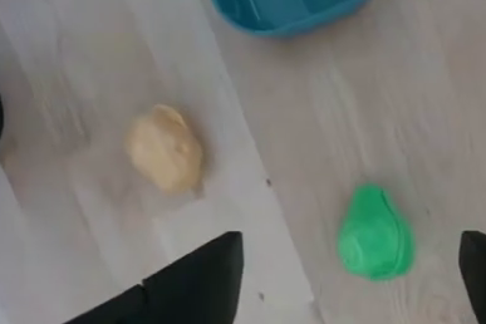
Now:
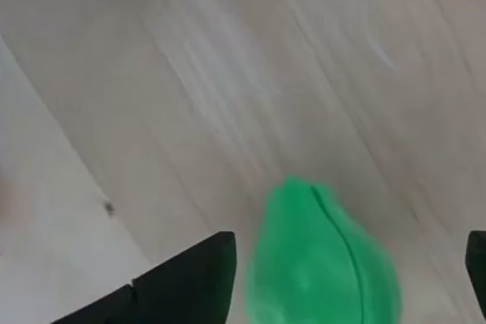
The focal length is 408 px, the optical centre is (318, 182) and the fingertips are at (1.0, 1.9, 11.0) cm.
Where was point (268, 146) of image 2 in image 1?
[357, 166]
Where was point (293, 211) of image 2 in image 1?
[368, 200]
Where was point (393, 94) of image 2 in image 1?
[429, 149]
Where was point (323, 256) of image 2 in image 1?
[382, 224]
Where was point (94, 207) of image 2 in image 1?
[260, 181]
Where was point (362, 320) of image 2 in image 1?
[396, 254]
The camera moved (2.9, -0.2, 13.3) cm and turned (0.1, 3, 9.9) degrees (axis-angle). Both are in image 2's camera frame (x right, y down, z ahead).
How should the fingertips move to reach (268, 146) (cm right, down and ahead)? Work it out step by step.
Match in image 1: (357, 166)
Lens distortion: small
With the camera's turn undone = (357, 166) rotated by (-0.1, -3, -9.9) degrees = (332, 162)
Disparity in x = 332 − 268 = 64 px
Pixels from centre = 332 − 318 = 14 px
Depth = (focal length × move right − pixels from centre × move ahead) / disparity = (408 × 2.9 − 14 × 13.3) / 64 = (1183.2 − 186.2) / 64 = 997 / 64 = 15.6 cm
Right of the camera = (x − centre x) × depth / focal length = (268 − 318) × 15.6 / 408 = -1.9 cm
Down from the camera = (y − centre y) × depth / focal length = (146 − 182) × 15.6 / 408 = -1.4 cm
From the fingertips = (right, down, depth) − fingertips = (-1.9, -1.4, 15.6) − (1.0, 1.9, 11.0) = (-2.9, -3.3, 4.6) cm
Between the fingers? no
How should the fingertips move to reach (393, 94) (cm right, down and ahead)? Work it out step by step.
Match in image 1: (429, 149)
Lens distortion: small
With the camera's turn undone = (429, 149) rotated by (-0.1, -3, -9.9) degrees = (399, 134)
Disparity in y = 134 − 94 = 40 px
Pixels from centre = 134 − 182 = -48 px
Depth = (focal length × move down − pixels from centre × move ahead) / disparity = (408 × (-0.2) − (-48) × 13.3) / 40 = (-81.6 − (-638.4)) / 40 = 556.8 / 40 = 13.9 cm
Right of the camera = (x − centre x) × depth / focal length = (393 − 318) × 13.9 / 408 = 2.6 cm
Down from the camera = (y − centre y) × depth / focal length = (94 − 182) × 13.9 / 408 = -3.0 cm
From the fingertips = (right, down, depth) − fingertips = (2.6, -3.0, 13.9) − (1.0, 1.9, 11.0) = (1.6, -4.9, 2.9) cm
Between the fingers? no
